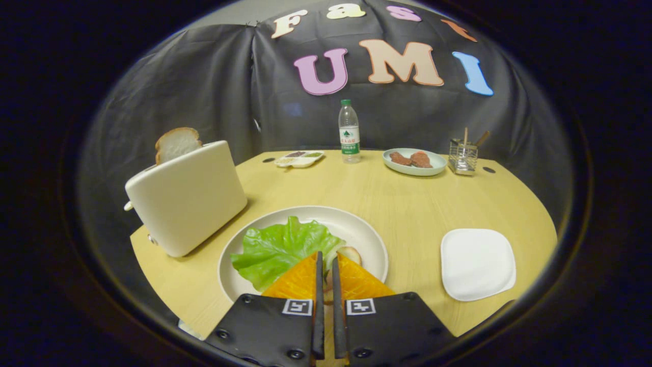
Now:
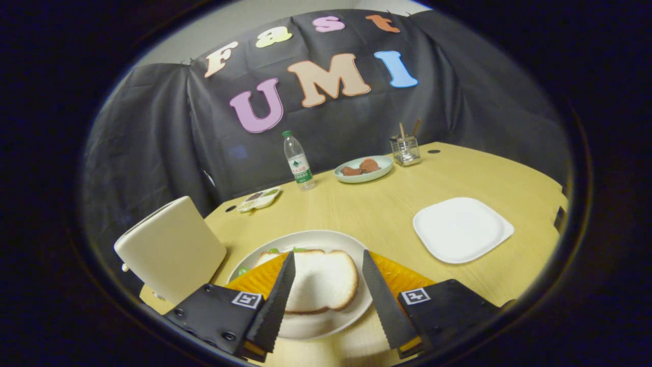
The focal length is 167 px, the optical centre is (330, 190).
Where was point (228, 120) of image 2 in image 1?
[290, 78]
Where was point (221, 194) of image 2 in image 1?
[264, 144]
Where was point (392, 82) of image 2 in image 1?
[467, 85]
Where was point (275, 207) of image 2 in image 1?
[312, 171]
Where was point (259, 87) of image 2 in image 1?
[326, 54]
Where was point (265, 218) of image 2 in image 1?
[298, 179]
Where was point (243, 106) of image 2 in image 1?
[307, 68]
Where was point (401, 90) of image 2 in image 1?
[474, 96]
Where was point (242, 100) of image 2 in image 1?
[307, 62]
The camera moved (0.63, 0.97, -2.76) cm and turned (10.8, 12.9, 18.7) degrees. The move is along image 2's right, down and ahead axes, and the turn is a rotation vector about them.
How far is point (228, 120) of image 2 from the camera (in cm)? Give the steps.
Match in image 1: (290, 78)
Lens distortion: too large to triangulate
Depth ≈ 79.6 cm
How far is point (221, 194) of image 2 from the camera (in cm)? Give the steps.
Match in image 1: (264, 144)
Lens distortion: too large to triangulate
Depth ≈ 91.3 cm
